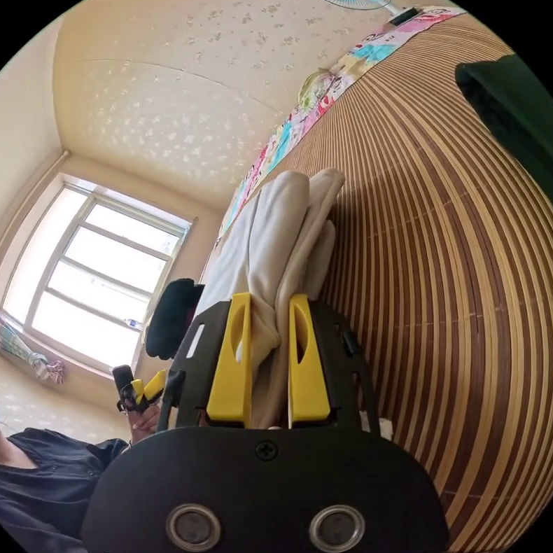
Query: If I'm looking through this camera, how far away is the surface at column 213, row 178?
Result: I'd estimate 178.4 centimeters.
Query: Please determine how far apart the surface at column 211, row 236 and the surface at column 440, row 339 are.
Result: I get 218.7 centimeters.
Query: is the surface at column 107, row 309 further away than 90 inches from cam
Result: no
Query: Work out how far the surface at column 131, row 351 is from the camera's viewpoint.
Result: Approximately 150.8 centimeters.
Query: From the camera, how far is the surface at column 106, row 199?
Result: Roughly 171.2 centimeters from the viewpoint.
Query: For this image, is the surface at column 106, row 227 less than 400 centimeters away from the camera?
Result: yes
